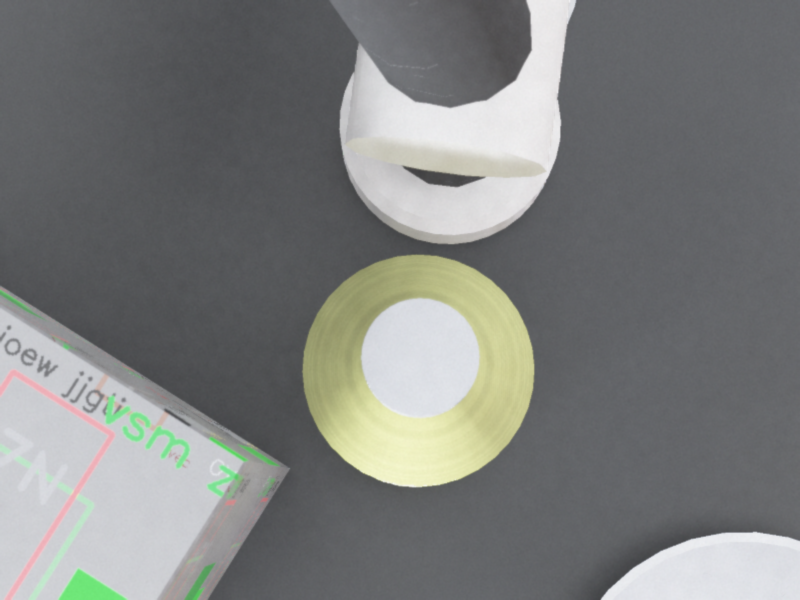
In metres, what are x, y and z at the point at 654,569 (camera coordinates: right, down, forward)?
(0.085, 0.090, 0.721)

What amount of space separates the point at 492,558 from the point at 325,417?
0.517 ft

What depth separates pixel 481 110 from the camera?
572mm

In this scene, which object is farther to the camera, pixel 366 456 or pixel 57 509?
pixel 366 456

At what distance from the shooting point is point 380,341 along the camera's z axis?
0.553m

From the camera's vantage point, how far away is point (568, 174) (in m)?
0.754

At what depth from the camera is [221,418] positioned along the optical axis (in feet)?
2.449

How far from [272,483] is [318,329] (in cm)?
10.4

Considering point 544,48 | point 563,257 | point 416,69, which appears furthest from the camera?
point 563,257

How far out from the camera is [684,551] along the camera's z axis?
2.363 ft

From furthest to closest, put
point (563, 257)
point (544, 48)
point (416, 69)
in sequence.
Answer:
point (563, 257) > point (544, 48) > point (416, 69)

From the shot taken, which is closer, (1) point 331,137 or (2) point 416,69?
(2) point 416,69

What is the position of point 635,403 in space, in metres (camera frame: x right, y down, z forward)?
(0.081, 0.036, 0.747)

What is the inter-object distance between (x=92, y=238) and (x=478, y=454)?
0.207 metres

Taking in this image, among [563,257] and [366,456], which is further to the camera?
[563,257]

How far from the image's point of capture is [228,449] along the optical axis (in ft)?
1.768

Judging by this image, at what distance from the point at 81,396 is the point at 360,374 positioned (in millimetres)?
79

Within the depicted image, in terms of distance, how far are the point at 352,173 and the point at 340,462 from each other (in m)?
0.101

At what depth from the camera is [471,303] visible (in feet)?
1.946

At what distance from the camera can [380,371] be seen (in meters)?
0.553

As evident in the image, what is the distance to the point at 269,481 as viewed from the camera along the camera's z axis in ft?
2.217

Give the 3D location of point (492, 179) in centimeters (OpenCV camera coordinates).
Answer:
(3.1, -4.0, 71.8)

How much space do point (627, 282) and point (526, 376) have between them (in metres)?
0.152
